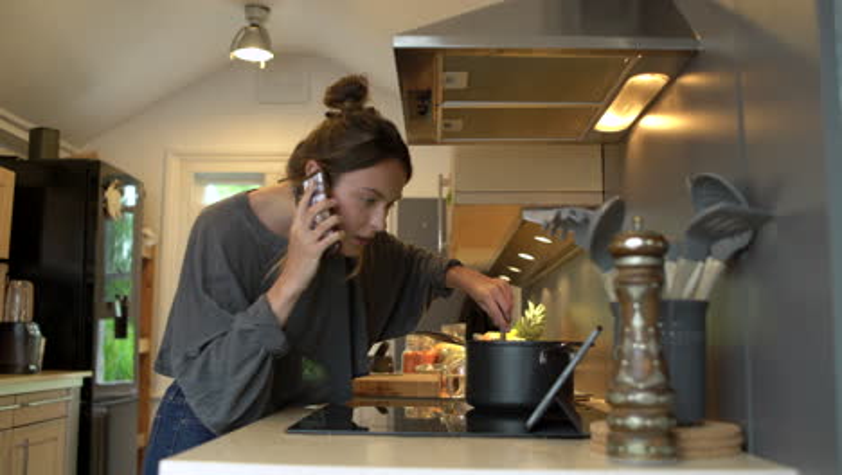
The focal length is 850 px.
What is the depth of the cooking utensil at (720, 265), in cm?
101.6
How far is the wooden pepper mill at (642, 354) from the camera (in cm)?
86.9
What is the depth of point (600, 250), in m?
1.080
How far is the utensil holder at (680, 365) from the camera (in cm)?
99.1
